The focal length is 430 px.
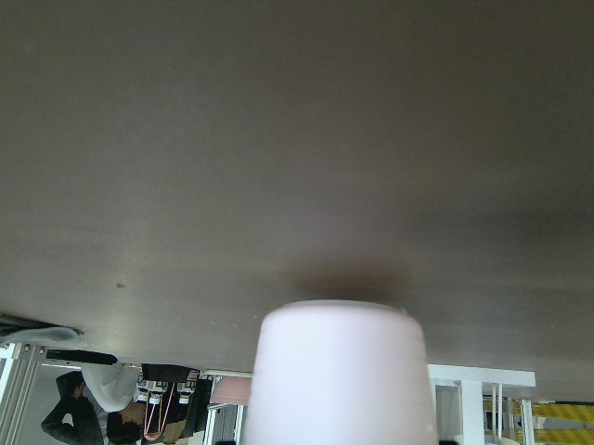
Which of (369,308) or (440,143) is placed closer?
(440,143)

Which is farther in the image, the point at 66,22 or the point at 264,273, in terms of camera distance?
the point at 264,273

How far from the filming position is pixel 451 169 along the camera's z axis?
0.221 feet

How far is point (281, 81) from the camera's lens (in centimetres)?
5.1

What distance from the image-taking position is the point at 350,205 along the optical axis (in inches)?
3.30

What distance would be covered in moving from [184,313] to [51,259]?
10.5 cm

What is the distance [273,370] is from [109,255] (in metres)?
0.062

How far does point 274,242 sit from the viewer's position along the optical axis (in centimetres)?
10.9

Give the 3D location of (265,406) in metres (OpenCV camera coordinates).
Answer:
(-0.009, 0.054, 0.126)

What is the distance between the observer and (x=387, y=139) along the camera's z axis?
61 millimetres

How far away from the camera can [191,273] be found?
0.489ft

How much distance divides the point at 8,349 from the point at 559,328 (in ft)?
2.021

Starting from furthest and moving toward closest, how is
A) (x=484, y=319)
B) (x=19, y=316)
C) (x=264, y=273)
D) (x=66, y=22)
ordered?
1. (x=19, y=316)
2. (x=484, y=319)
3. (x=264, y=273)
4. (x=66, y=22)

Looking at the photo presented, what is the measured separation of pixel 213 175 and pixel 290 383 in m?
0.074

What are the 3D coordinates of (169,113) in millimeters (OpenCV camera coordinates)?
(-18, -15, 59)

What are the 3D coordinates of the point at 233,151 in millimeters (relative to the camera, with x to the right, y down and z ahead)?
(-10, -11, 68)

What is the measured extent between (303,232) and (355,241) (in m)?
0.013

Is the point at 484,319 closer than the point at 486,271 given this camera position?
No

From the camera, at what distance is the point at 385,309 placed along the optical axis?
13.6 cm

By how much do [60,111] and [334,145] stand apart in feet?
0.130

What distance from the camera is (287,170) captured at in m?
0.072

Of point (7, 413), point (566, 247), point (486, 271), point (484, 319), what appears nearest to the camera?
point (566, 247)

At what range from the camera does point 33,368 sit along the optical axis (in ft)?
1.903
